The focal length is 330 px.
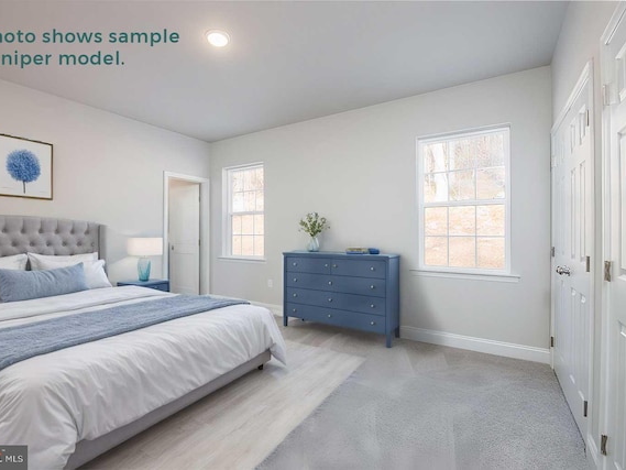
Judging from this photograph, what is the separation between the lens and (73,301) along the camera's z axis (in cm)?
267

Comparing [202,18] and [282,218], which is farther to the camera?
[282,218]

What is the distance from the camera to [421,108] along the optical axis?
3.55 m

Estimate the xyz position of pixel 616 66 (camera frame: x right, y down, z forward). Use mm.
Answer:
(1283, -712, 1422)

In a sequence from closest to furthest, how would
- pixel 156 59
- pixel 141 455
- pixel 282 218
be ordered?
pixel 141 455 → pixel 156 59 → pixel 282 218

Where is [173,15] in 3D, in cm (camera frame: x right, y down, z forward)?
(-99, -154, 228)

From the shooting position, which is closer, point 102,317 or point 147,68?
point 102,317

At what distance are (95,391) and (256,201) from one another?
147 inches

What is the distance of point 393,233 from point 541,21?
215 cm

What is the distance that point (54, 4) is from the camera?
214cm

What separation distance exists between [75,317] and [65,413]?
39.5 inches

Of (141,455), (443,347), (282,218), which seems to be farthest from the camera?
(282,218)

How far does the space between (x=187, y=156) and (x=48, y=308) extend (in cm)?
314

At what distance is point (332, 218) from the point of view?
4169mm

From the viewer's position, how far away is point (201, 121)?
4.33 metres

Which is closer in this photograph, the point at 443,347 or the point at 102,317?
the point at 102,317

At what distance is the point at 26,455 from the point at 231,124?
4.01 meters

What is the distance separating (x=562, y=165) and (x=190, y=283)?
5.09 m

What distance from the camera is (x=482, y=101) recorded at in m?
3.26

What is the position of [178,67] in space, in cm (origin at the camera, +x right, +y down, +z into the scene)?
(-123, -152, 294)

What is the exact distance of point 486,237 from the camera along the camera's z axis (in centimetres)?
333

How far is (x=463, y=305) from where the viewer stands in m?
3.35

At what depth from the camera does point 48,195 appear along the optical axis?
3.42 metres
